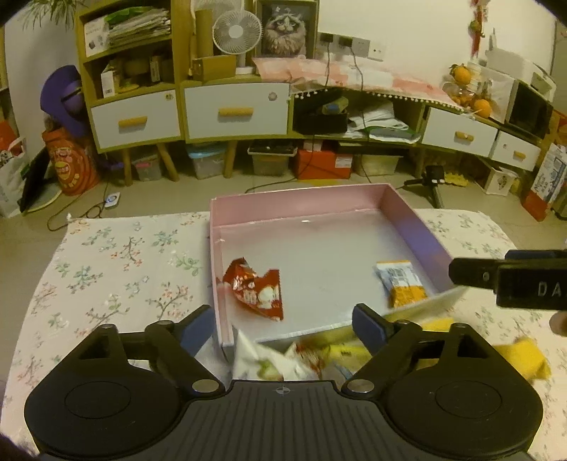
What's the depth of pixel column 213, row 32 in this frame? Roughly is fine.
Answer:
71 cm
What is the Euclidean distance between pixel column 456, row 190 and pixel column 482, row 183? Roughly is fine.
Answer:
26 cm
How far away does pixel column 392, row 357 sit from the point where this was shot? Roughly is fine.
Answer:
7 cm
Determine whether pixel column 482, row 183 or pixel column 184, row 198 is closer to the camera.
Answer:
Pixel column 184, row 198
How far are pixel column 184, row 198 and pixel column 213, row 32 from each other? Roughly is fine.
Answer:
66 cm
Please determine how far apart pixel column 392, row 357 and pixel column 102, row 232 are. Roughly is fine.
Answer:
40 cm
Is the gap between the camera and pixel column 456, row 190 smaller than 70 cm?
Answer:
No
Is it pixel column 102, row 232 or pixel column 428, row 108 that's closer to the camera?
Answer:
Pixel column 102, row 232
